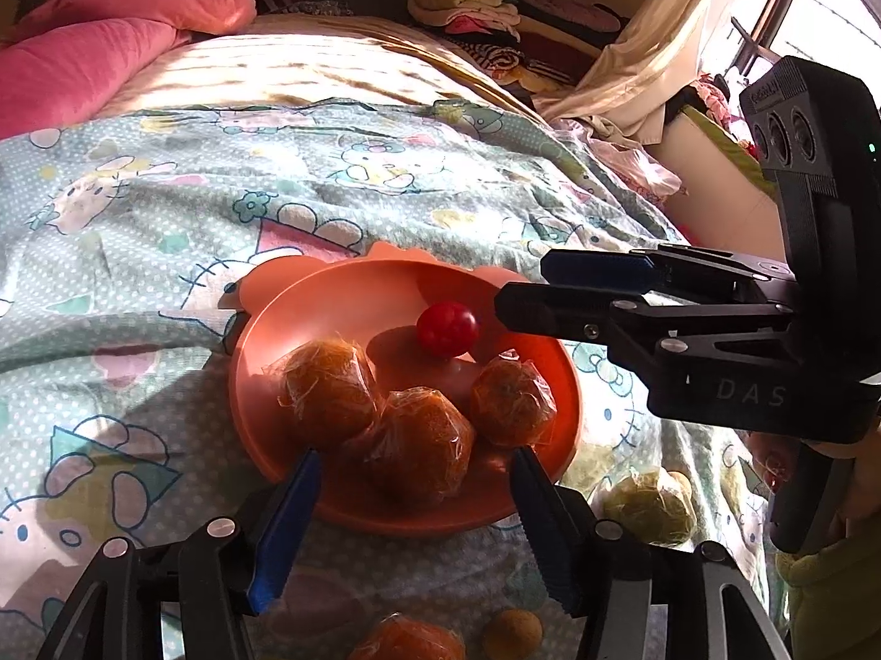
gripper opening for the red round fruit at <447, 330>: 30 mm.
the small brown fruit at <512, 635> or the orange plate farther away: The orange plate.
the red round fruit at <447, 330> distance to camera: 181 mm.
